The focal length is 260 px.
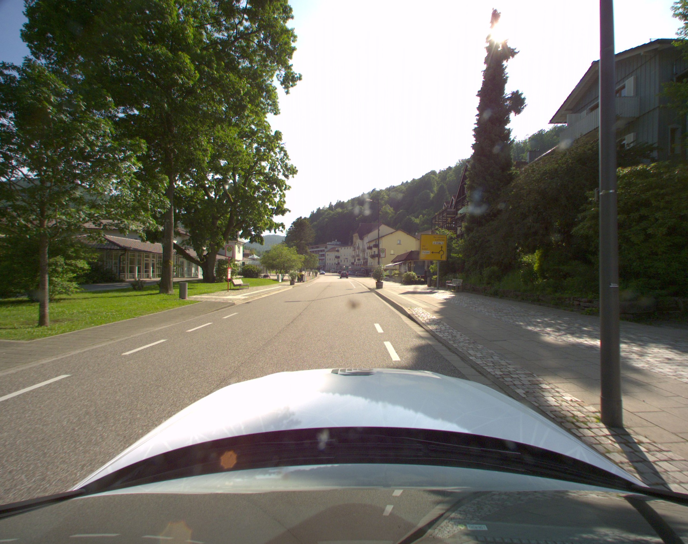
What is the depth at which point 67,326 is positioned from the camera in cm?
700

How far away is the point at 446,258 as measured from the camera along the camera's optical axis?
2345 cm

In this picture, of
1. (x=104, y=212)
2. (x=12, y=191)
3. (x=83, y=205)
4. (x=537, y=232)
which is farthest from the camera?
(x=537, y=232)

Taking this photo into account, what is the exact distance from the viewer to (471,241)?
19163 mm

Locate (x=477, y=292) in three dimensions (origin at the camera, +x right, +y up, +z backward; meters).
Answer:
(7.62, -1.28, -15.19)

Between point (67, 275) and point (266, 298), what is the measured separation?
27.0 feet

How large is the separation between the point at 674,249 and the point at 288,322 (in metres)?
11.4

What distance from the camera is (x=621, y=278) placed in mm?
9254

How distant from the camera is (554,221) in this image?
13.2 metres

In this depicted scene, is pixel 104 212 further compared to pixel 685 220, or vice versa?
pixel 104 212

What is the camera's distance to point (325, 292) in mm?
19436

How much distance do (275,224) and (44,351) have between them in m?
33.9

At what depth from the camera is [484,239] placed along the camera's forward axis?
1821 centimetres

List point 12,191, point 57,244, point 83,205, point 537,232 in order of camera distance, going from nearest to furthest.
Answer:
point 12,191, point 83,205, point 57,244, point 537,232

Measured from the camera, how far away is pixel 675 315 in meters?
6.95

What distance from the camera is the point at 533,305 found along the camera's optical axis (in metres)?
10.3

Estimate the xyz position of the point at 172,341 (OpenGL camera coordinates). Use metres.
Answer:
(-4.06, -1.60, -5.93)

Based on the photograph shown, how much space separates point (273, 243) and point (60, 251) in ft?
112

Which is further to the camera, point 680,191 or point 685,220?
point 680,191

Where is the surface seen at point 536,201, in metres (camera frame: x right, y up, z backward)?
(8.64, 3.13, -11.85)

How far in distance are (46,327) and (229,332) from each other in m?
5.14

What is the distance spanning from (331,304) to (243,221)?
24.6 metres

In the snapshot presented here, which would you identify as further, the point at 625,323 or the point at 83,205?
the point at 83,205
